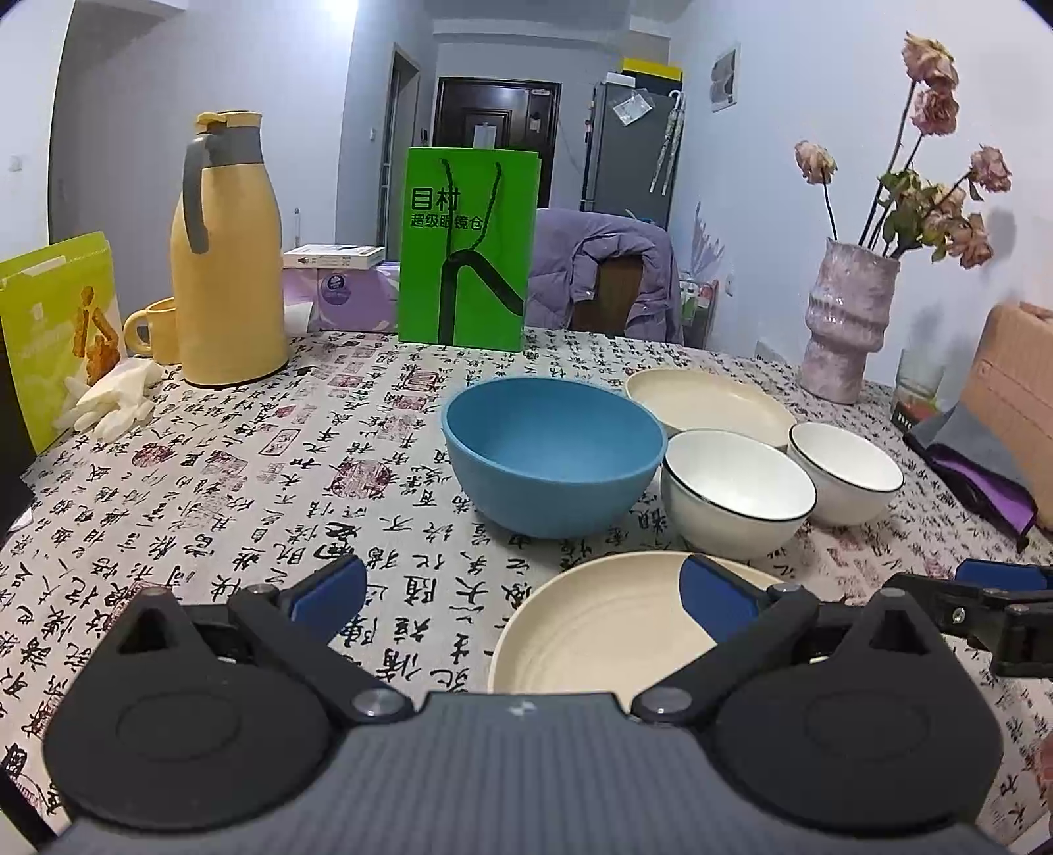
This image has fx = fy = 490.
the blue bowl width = 0.120m
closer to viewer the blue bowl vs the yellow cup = The blue bowl
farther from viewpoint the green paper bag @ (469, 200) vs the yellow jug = The green paper bag
